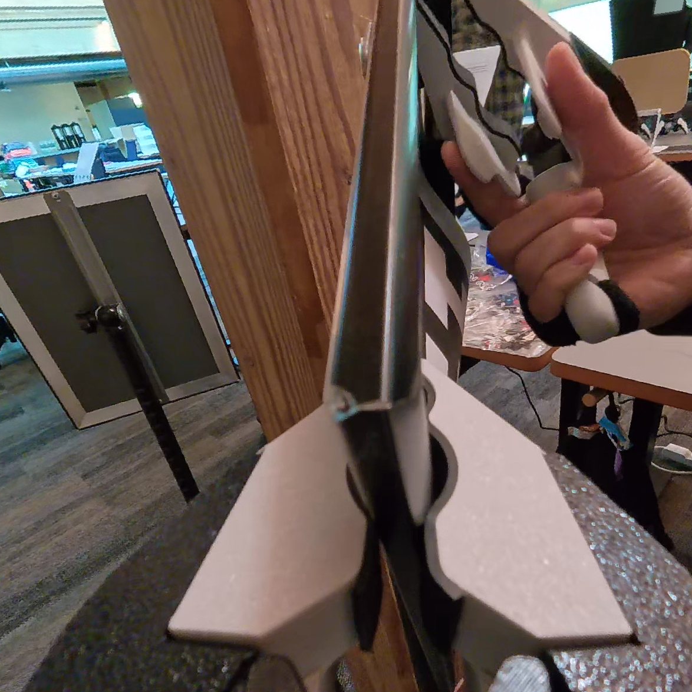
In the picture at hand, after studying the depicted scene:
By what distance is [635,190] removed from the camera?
23.7 cm

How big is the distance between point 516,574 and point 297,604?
0.033 metres

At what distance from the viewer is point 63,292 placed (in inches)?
27.28

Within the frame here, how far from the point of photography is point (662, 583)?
0.061 meters

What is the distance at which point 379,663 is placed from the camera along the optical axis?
2.358 feet

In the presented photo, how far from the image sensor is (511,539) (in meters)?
0.072

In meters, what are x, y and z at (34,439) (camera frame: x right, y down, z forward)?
(-1.585, 0.513, 2.606)

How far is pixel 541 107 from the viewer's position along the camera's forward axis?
8.87 inches

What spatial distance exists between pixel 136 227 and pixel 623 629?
2.410 feet

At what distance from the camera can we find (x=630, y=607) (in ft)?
0.192

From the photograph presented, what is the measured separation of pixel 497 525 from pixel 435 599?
0.055 feet

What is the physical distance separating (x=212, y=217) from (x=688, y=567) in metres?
1.461

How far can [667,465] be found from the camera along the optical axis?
1502 millimetres

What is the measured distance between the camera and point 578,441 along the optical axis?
93.9 centimetres

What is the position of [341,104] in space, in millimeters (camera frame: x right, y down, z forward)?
(0, -185, 412)

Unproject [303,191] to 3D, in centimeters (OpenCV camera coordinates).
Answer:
(-3.0, -11.7, 40.5)

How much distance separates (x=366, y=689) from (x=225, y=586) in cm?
103.3
